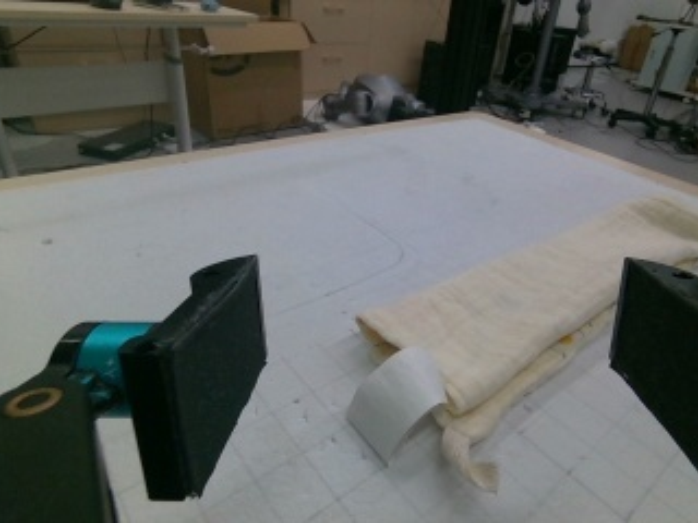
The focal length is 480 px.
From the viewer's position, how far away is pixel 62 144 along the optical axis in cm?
227.5

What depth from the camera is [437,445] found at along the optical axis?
0.630ft

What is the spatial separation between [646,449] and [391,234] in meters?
0.206

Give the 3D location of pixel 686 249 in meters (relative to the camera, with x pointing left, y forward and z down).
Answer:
(-0.240, 0.315, -0.009)

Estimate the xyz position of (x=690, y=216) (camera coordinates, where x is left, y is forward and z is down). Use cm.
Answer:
(-26.1, 33.8, -3.4)

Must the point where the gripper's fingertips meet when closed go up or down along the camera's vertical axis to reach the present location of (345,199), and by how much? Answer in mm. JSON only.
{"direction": "up", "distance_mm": 58}

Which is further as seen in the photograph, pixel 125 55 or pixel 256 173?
pixel 125 55

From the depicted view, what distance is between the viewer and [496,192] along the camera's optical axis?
41.9 cm

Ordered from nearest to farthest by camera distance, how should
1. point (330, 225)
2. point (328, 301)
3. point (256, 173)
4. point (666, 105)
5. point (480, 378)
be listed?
point (480, 378), point (328, 301), point (330, 225), point (256, 173), point (666, 105)

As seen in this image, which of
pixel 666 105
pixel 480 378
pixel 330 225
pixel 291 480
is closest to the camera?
pixel 291 480

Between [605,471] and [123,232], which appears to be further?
[123,232]

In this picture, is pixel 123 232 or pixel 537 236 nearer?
pixel 123 232

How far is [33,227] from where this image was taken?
0.324m

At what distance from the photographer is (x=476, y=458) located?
187 millimetres

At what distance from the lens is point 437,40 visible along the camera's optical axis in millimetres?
3379

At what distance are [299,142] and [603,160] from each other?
0.360 meters

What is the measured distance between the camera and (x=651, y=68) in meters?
3.224

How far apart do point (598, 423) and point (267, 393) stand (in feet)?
0.489

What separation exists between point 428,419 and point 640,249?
211 mm

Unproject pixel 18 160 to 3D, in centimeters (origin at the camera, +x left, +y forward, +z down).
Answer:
(136.3, 208.7, -42.1)

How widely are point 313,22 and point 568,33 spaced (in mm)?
2113

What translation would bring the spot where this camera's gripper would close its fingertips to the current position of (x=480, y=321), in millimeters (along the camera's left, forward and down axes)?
(-47, 125, 23)

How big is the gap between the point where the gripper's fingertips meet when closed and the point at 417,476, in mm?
102

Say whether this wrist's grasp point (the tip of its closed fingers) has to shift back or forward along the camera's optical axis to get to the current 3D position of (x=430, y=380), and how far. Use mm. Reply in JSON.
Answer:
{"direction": "forward", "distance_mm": 77}

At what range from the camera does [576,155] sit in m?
0.535

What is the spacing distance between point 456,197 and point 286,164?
159 mm

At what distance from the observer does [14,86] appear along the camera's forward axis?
158.1cm
